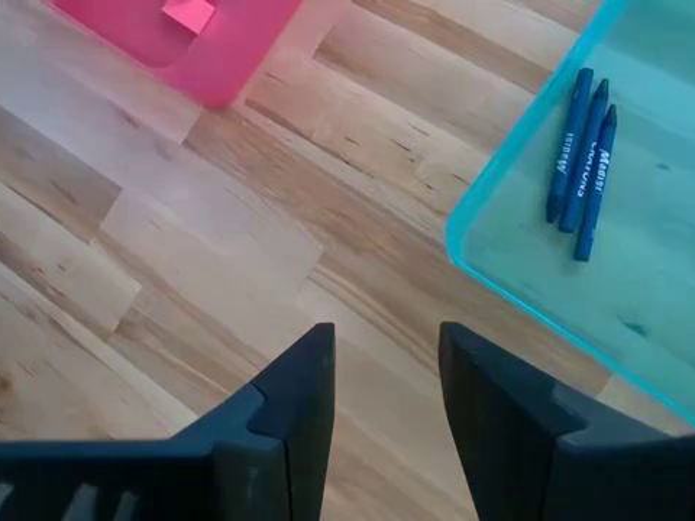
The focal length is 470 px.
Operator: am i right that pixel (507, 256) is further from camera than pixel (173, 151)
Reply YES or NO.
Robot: NO
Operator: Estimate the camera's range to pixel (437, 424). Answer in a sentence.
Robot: From the viewpoint of this photo, pixel (437, 424) is 260 millimetres away.
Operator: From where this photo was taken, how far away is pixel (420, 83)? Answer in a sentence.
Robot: The estimated depth of pixel (420, 83) from the camera is 284 millimetres.
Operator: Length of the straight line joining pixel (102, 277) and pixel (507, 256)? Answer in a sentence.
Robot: Pixel (102, 277) and pixel (507, 256) are 254 millimetres apart.
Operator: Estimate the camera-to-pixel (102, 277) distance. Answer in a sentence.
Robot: The range from the camera to pixel (102, 277) is 304 millimetres.
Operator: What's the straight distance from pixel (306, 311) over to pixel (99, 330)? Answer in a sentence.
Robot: The segment joining pixel (306, 311) and pixel (99, 330) has a length of 137 millimetres.
